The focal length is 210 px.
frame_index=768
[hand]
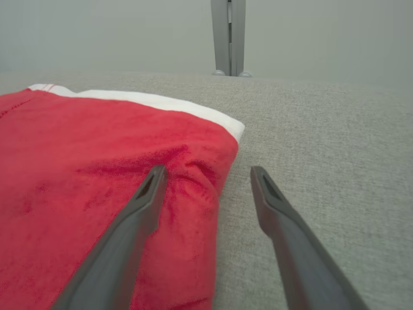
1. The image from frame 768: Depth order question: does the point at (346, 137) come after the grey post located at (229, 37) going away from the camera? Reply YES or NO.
NO
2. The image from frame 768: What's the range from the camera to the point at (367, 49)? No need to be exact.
44 cm
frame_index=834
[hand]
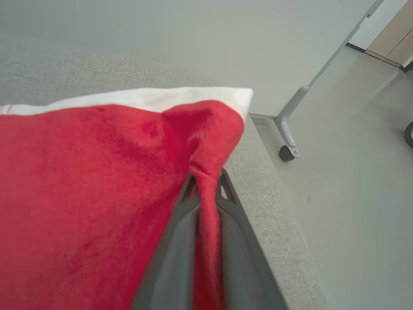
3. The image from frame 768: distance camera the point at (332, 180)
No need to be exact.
14 cm
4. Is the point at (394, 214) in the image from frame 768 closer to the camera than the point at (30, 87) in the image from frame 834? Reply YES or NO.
YES
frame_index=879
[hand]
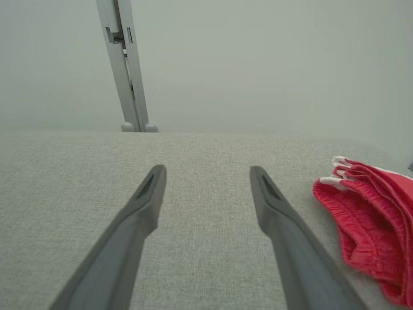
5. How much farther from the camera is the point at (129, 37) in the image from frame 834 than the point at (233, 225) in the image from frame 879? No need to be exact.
32 cm
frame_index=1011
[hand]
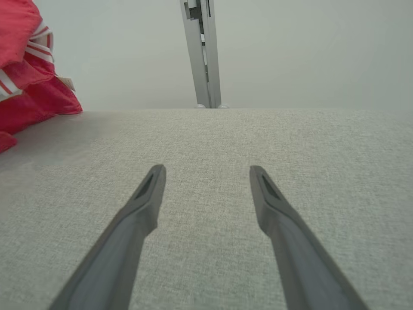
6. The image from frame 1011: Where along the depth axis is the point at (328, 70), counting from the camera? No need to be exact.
52 cm
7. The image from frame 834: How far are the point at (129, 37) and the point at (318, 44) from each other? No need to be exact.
56 cm
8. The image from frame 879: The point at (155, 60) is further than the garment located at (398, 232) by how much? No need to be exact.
41 cm
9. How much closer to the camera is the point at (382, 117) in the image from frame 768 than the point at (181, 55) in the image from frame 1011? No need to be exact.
39 cm
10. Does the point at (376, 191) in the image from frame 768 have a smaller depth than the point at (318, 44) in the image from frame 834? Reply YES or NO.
YES
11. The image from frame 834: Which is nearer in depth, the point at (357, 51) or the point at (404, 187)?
The point at (404, 187)
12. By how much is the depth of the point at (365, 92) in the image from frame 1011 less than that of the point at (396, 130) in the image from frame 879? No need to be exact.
14 cm
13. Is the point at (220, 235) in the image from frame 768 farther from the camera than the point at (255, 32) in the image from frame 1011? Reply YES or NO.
NO
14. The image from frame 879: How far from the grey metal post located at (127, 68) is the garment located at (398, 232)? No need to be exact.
63 cm
